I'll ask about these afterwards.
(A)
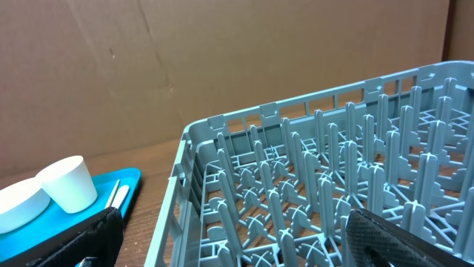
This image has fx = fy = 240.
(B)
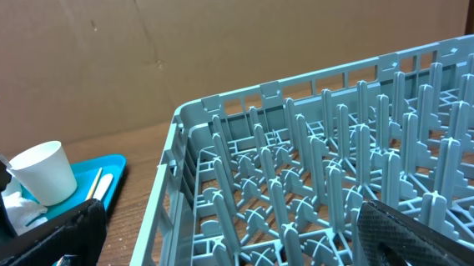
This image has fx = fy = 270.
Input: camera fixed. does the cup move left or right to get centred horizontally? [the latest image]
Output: right
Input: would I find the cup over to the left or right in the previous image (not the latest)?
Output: left
